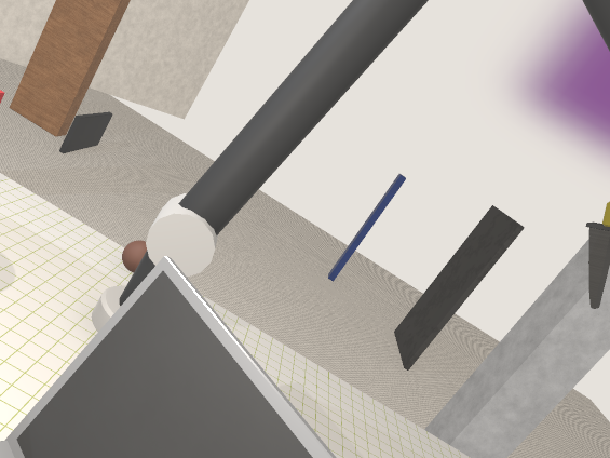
Operator: distance from camera to point (534, 314) (feet)? No need to be exact. Reply in plain English.
Robot: The z-distance from the camera to point (534, 314) is 6 ft.
Operator: Point (225, 412) and point (328, 432): which of them is farther from the lens? Reply in plain English.
Robot: Of point (225, 412) and point (328, 432), the more distant from the viewpoint is point (328, 432).
Operator: Find the real distance, not the image one, between point (87, 393) and point (534, 314). Use feet. No need to be exact. Reply in plain English.
Robot: As the crow flies, point (87, 393) to point (534, 314) is 6 ft.
Operator: Roughly how much farther back than point (87, 393) is point (533, 412) (feet)? No need to be exact. Reply in plain English.
Robot: Relative to the camera, point (533, 412) is deeper than point (87, 393) by 5 ft.
Operator: Please report the distance between the lens and point (533, 320). Use feet. No need to be exact. Reply in plain English.
Robot: Relative to the camera, point (533, 320) sits at a depth of 6 ft.
Operator: In the actual world, point (225, 412) is how far from point (533, 320) (feet)? No need to be exact. Reply in plain English.
Robot: A string stretched from point (225, 412) to point (533, 320) would measure 6 ft.
